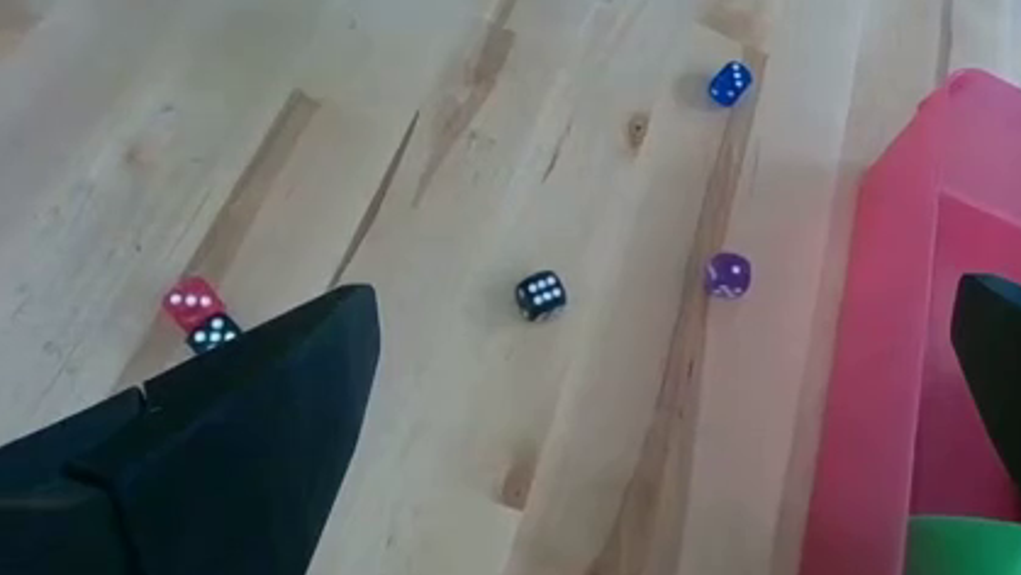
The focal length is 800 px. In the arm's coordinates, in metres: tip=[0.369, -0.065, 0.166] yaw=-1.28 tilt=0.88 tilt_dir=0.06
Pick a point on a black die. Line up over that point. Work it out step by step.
Black die: pixel (542, 291)
Going straight down, the gripper lands at: (498, 496)
Gap right in the picture ≈ 0.008 m
Gap up in the picture ≈ 0.066 m
Picture right, in the arm's axes = (cos(yaw), sin(yaw)) = (cos(-1.28), sin(-1.28)) = (0.287, -0.958)
Picture up, in the arm's axes = (-sin(yaw), cos(yaw)) = (0.958, 0.287)
Move = gap right · picture right + gap up · picture up = 0.008 · (0.287, -0.958) + 0.066 · (0.958, 0.287) = (0.066, 0.011) m
Goal = tip + move = (0.369, -0.065) + (0.066, 0.011) = (0.435, -0.054) m
Length of the move = √(0.066² + 0.011²) = 0.067 m
Lined up before moving (within 0.02 m)? 0.067 ≥ 0.02, so no
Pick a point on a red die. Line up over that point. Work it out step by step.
Red die: pixel (193, 303)
Going straight down, the gripper lands at: (498, 496)
Gap right in the picture ≈ -0.101 m
Gap up in the picture ≈ 0.051 m
Picture right, in the arm's axes = (cos(yaw), sin(yaw)) = (cos(-1.28), sin(-1.28)) = (0.287, -0.958)
Picture up, in the arm's axes = (-sin(yaw), cos(yaw)) = (0.958, 0.287)
Move = gap right · picture right + gap up · picture up = -0.101 · (0.287, -0.958) + 0.051 · (0.958, 0.287) = (0.020, 0.111) m
Goal = tip + move = (0.369, -0.065) + (0.020, 0.111) = (0.389, 0.046) m
Length of the move = √(0.020² + 0.111²) = 0.113 m
Lined up before moving (within 0.02 m)? 0.113 ≥ 0.02, so no
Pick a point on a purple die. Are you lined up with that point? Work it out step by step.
Purple die: pixel (724, 266)
Going straight down, the gripper lands at: (498, 496)
Gap right in the picture ≈ 0.079 m
Gap up in the picture ≈ 0.085 m
Picture right, in the arm's axes = (cos(yaw), sin(yaw)) = (cos(-1.28), sin(-1.28)) = (0.287, -0.958)
Picture up, in the arm's axes = (-sin(yaw), cos(yaw)) = (0.958, 0.287)
Move = gap right · picture right + gap up · picture up = 0.079 · (0.287, -0.958) + 0.085 · (0.958, 0.287) = (0.104, -0.051) m
Goal = tip + move = (0.369, -0.065) + (0.104, -0.051) = (0.473, -0.116) m
Length of the move = √(0.104² + (-0.051)²) = 0.116 m
Lined up (within 0.02 m)? 0.116 ≥ 0.02, so no
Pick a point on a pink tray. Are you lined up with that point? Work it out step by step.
Pink tray: pixel (1007, 193)
Going straight down, the gripper lands at: (498, 496)
Gap right in the picture ≈ 0.216 m
Gap up in the picture ≈ 0.134 m
Picture right, in the arm's axes = (cos(yaw), sin(yaw)) = (cos(-1.28), sin(-1.28)) = (0.287, -0.958)
Picture up, in the arm's axes = (-sin(yaw), cos(yaw)) = (0.958, 0.287)
Move = gap right · picture right + gap up · picture up = 0.216 · (0.287, -0.958) + 0.134 · (0.958, 0.287) = (0.190, -0.168) m
Goal = tip + move = (0.369, -0.065) + (0.190, -0.168) = (0.559, -0.233) m
Length of the move = √(0.190² + (-0.168)²) = 0.254 m
Lined up (within 0.02 m)? 0.254 ≥ 0.02, so no
